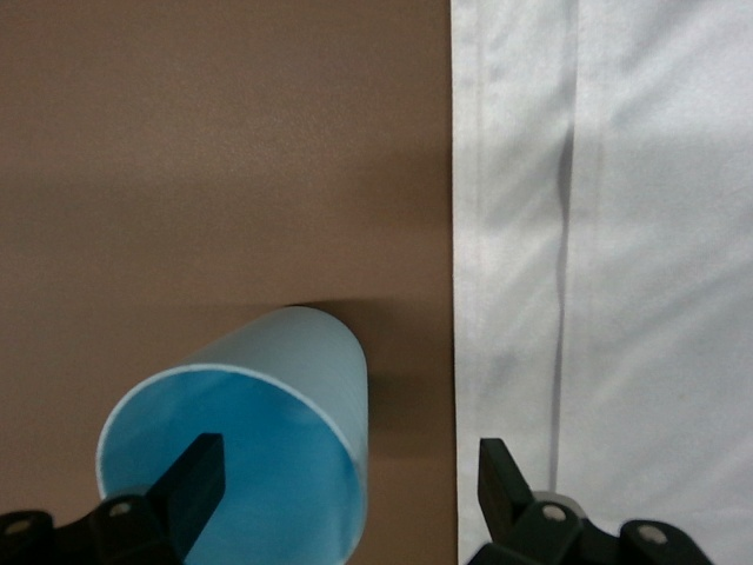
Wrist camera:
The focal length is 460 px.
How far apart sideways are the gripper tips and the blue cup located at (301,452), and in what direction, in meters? Close to 0.022 m left.
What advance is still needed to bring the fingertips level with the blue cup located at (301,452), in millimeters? I'd say 23 mm.
